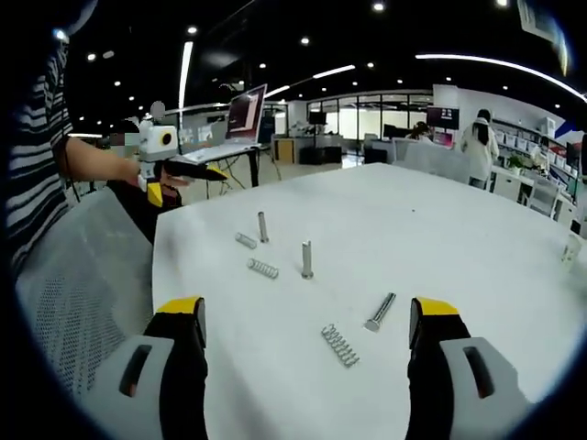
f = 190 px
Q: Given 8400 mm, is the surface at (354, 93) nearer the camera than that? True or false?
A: True
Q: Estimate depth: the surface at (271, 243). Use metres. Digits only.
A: 0.353
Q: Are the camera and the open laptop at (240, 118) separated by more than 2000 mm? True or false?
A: False
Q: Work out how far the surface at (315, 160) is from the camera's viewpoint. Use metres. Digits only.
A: 5.037
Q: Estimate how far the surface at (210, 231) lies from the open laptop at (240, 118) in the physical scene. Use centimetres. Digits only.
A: 58.5
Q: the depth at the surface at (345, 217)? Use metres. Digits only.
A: 0.438
